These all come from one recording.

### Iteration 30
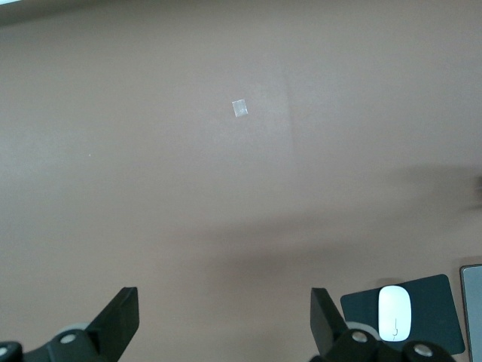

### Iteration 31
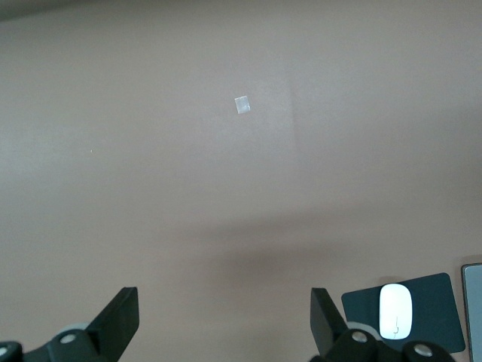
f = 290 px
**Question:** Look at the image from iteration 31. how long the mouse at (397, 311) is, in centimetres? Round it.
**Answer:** about 10 centimeters

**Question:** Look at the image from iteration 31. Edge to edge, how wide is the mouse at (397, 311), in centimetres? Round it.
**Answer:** about 6 centimeters

